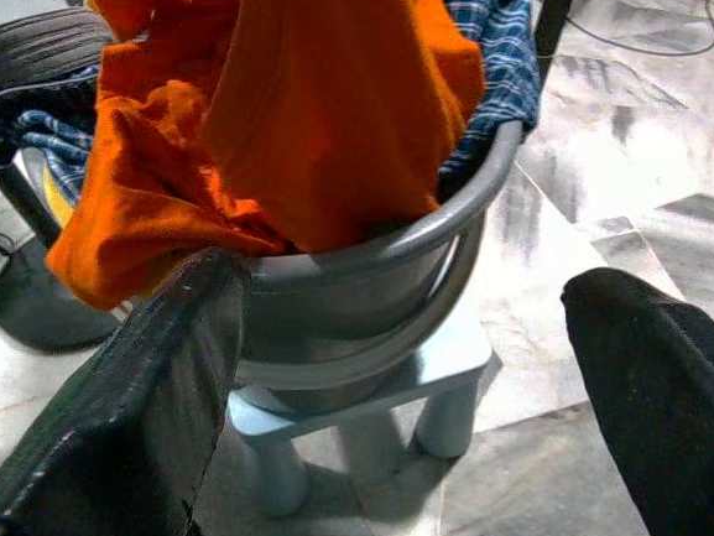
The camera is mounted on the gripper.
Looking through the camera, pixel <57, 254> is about 22.9 centimetres away.
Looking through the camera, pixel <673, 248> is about 98.6 centimetres away.
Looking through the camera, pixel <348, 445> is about 76.6 centimetres away.
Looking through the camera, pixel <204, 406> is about 7.8 centimetres away.
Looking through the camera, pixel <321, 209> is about 24.6 centimetres away.
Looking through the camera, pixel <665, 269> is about 95.6 centimetres away.
